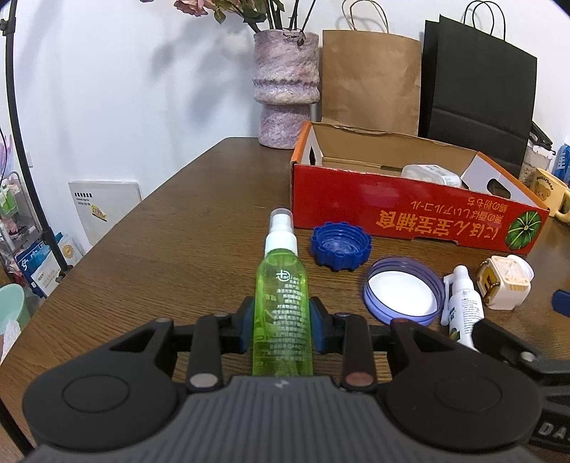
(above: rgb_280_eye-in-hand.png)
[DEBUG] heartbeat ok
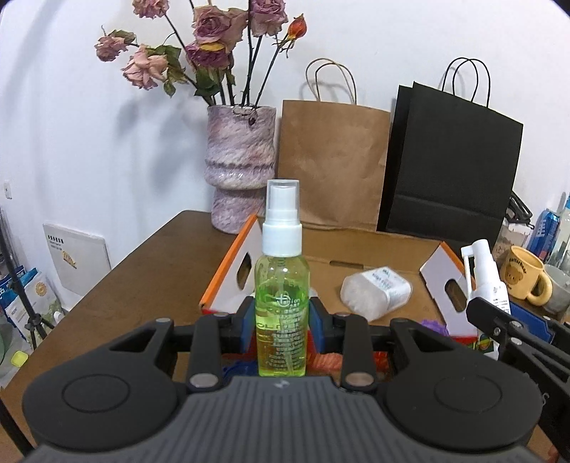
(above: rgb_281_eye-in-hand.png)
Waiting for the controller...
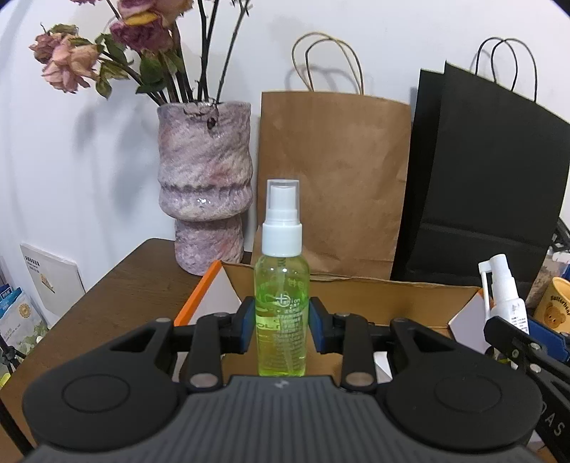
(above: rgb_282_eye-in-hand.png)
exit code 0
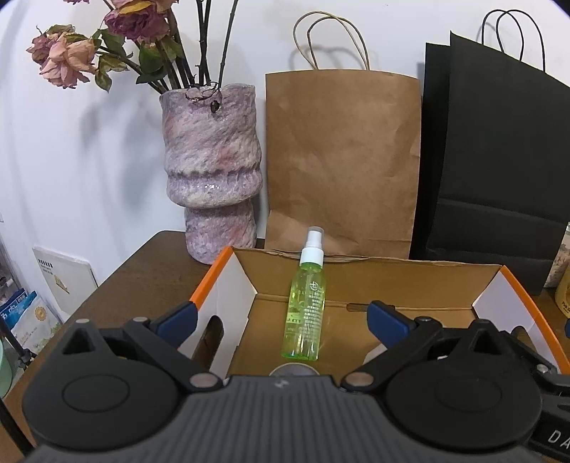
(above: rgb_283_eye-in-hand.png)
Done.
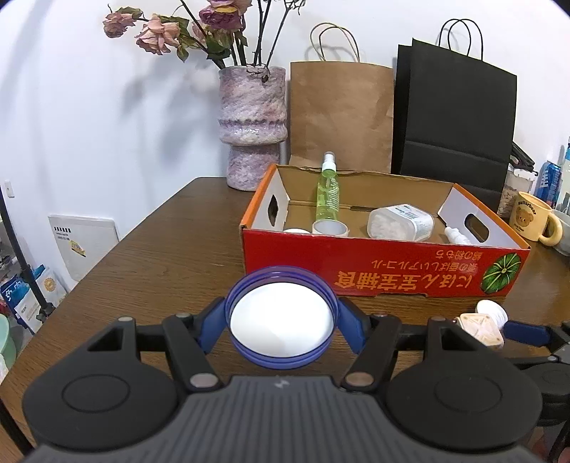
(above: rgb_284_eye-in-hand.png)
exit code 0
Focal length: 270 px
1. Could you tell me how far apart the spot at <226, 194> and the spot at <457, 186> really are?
43.2cm
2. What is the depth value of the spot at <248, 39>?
45.3cm
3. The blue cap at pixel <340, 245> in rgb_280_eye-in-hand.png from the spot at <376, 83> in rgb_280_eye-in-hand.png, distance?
39.3cm
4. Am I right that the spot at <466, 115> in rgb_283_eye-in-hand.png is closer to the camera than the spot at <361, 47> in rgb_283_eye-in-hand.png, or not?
yes
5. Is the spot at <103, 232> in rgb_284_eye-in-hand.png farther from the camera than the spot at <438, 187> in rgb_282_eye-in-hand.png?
yes
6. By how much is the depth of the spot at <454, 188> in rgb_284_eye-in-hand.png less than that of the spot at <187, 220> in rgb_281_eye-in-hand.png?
15.1cm
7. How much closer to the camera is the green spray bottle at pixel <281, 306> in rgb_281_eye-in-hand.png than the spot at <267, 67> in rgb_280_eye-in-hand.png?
28.0cm
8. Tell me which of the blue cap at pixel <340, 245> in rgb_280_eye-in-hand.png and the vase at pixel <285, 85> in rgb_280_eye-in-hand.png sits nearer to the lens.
the blue cap
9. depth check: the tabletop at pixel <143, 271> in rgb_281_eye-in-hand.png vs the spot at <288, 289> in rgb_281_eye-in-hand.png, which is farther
the tabletop at pixel <143, 271> in rgb_281_eye-in-hand.png
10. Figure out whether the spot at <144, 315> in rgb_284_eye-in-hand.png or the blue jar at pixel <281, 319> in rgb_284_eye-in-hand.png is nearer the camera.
the blue jar at pixel <281, 319> in rgb_284_eye-in-hand.png
